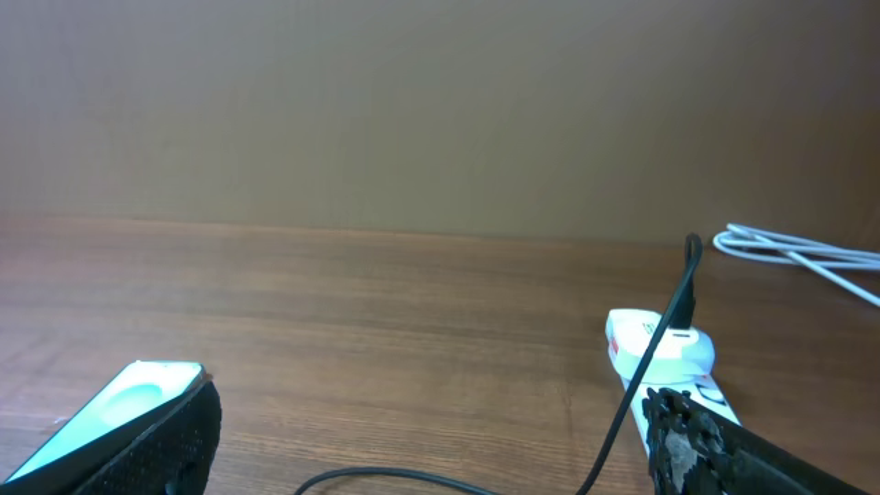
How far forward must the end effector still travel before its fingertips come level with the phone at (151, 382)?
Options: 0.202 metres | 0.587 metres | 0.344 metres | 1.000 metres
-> 0.202 metres
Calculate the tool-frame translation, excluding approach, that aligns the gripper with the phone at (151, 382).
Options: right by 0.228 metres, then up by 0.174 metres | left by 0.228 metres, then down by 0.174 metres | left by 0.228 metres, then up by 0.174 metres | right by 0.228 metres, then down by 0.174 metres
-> left by 0.228 metres, then down by 0.174 metres
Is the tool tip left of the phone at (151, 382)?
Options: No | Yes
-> No
